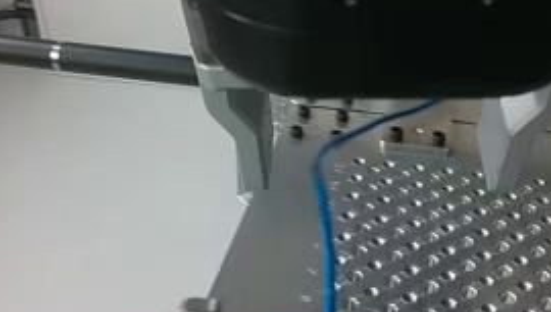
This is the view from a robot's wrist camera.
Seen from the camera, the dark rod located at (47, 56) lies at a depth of 0.637 metres.
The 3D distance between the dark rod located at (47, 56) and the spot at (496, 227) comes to 0.470 metres.
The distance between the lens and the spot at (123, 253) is 1.380 metres.
